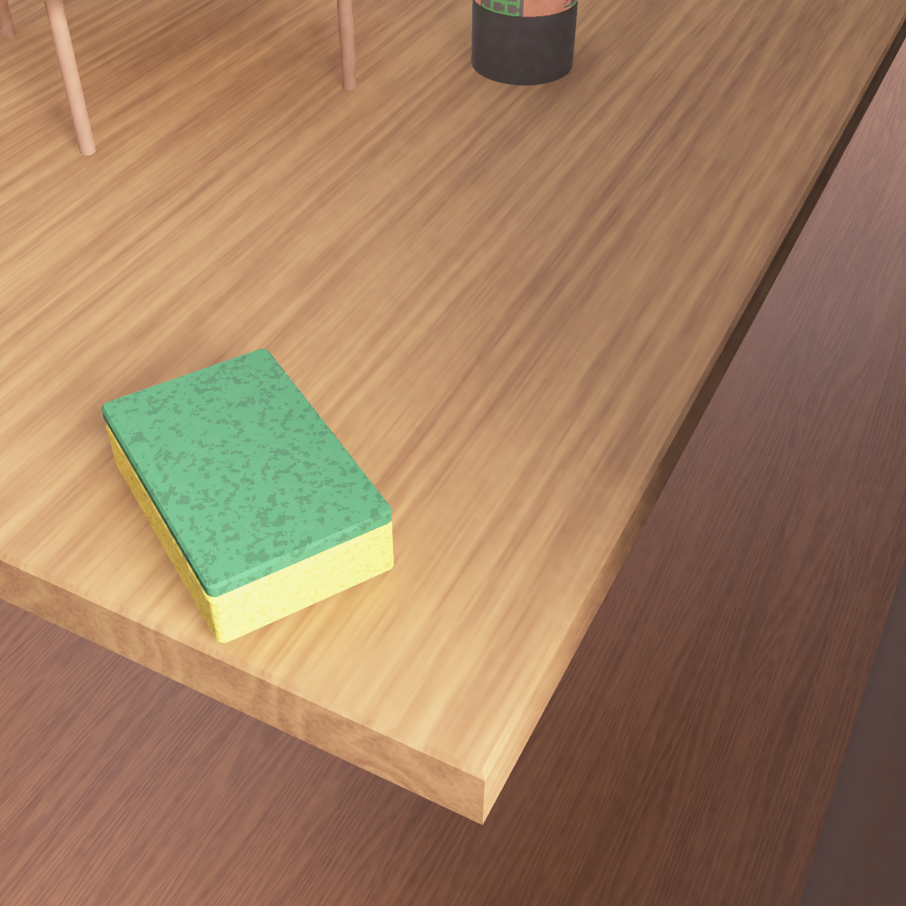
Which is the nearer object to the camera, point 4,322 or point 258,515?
point 258,515

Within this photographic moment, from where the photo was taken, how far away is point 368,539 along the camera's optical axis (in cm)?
38.5

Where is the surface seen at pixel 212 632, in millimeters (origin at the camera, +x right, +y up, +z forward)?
(-78, -59, 381)

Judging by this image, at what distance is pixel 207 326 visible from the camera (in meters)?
0.50

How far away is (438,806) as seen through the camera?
1234 millimetres

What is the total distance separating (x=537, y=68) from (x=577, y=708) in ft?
2.75

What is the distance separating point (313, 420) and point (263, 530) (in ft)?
0.18

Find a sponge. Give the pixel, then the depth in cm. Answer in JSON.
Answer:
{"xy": [248, 492], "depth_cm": 38.9}

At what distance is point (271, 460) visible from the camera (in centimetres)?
40.0

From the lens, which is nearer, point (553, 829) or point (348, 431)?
point (348, 431)

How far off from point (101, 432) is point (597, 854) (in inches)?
35.38

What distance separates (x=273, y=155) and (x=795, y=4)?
37.1 centimetres

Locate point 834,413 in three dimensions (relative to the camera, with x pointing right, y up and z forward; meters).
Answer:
(0.553, 0.057, 1.692)

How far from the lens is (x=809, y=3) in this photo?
0.75 metres

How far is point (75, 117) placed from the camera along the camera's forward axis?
593 mm

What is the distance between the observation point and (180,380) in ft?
1.41

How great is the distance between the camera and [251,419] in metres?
0.41
